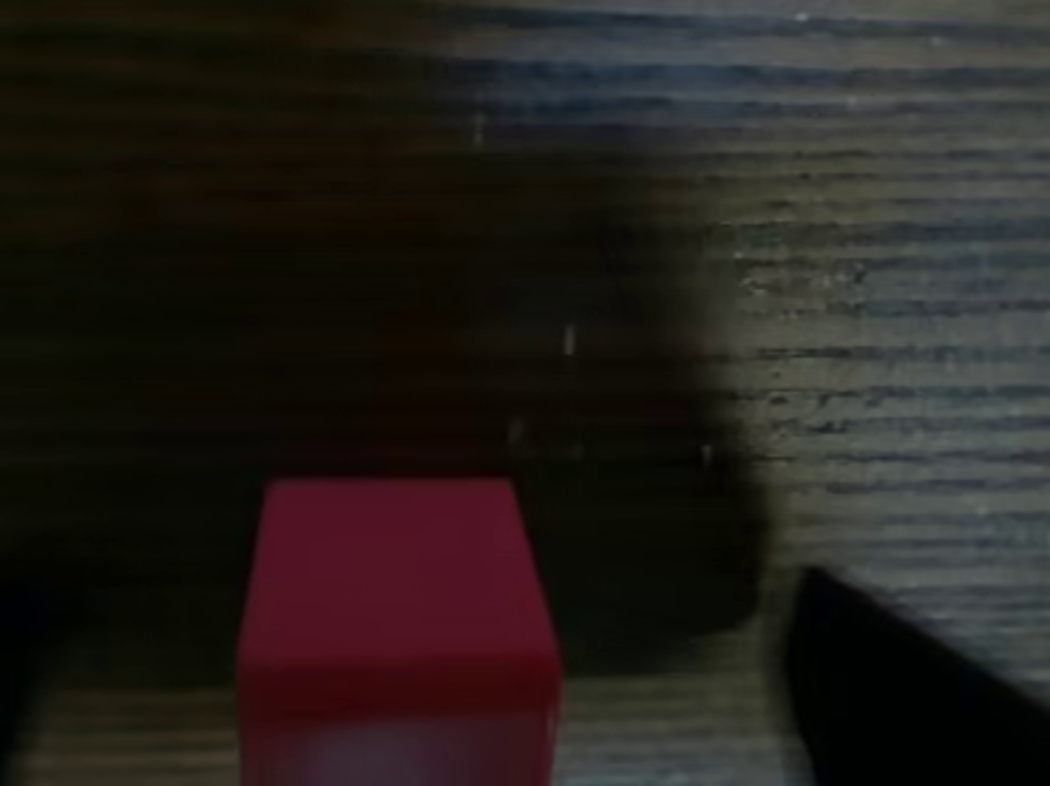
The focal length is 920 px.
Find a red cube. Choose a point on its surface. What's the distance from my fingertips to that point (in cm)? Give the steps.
Where the fingertips would meet: pixel (399, 618), depth ≈ 9.6 cm
Red cube: pixel (395, 634), depth ≈ 7.4 cm
Ahead = object depth − fingertip depth = 7.4 − 9.6 = -2.2 cm
Right of the fingertips ≈ 0.0 cm
Down from the fingertips ≈ -0.7 cm
Distance = √(ahead² + right² + down²) = √((-2.2)² + 0.0² + (-0.7)²) = 2.3 cm
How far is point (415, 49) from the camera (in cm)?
8.4
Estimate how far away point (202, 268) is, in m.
0.090
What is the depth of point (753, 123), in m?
0.087
